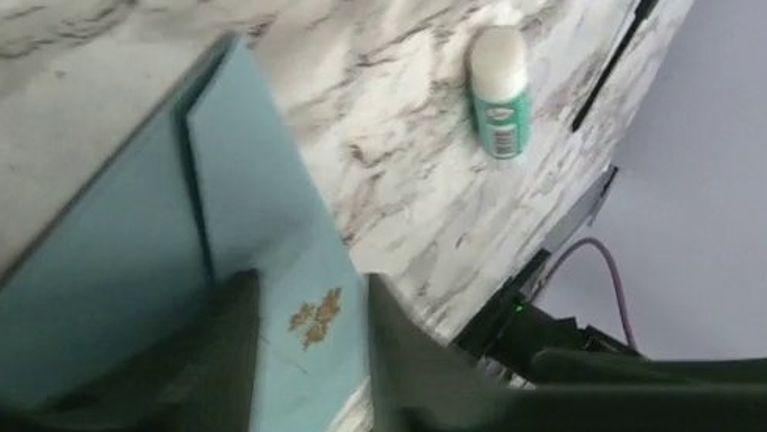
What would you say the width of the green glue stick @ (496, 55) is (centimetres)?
1.8 cm.

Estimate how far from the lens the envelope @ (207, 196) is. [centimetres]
12.4 cm.

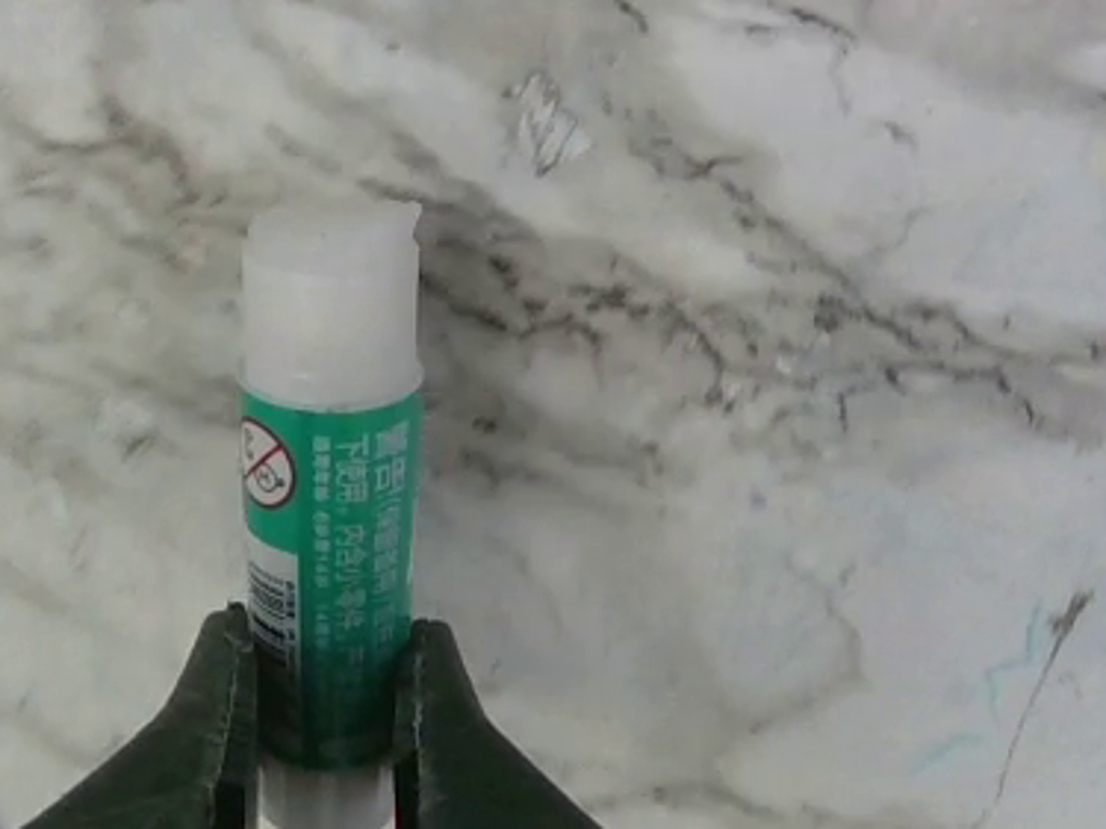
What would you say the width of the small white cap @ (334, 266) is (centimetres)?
1.7 cm.

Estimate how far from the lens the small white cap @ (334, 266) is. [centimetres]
10.9 cm.

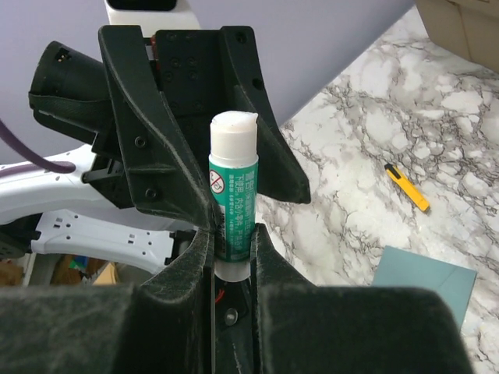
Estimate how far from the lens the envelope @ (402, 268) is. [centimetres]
40.9 cm.

